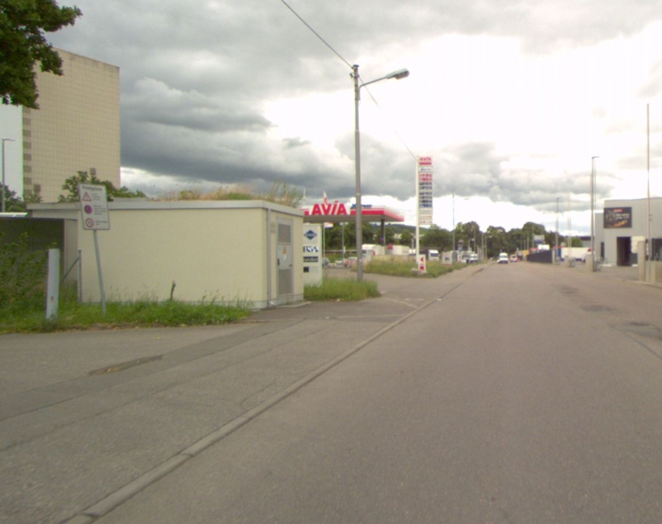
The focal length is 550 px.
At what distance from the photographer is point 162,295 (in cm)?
1628

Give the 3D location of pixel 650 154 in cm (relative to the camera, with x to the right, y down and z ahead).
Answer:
(1634, -562, 2503)

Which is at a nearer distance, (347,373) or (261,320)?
(347,373)

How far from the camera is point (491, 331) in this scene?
36.8 feet

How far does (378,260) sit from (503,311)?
30.3m

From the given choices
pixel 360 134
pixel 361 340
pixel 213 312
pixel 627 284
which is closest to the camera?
pixel 361 340

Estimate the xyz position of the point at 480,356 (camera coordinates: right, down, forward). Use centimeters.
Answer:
(245, 156, 878)

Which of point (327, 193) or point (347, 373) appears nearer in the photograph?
point (347, 373)

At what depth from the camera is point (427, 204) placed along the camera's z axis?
156ft

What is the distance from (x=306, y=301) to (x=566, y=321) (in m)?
8.98

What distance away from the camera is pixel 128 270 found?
54.3 ft

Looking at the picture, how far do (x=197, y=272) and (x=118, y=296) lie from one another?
2.12 metres

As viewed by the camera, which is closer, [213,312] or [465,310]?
[213,312]

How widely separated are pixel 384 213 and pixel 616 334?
38870mm

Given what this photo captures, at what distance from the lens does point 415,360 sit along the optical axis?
900 centimetres

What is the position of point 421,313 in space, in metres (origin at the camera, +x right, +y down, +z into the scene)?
(2.73, 1.52, 16.25)

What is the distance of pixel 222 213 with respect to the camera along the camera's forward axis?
1577cm

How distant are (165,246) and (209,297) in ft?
5.89

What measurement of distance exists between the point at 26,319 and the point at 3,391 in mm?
6658

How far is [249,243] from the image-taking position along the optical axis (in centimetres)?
1559

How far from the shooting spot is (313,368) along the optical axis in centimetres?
885

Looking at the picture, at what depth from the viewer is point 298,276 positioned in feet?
58.5

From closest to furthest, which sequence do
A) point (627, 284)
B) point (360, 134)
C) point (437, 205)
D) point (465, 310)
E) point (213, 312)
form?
1. point (213, 312)
2. point (465, 310)
3. point (360, 134)
4. point (627, 284)
5. point (437, 205)
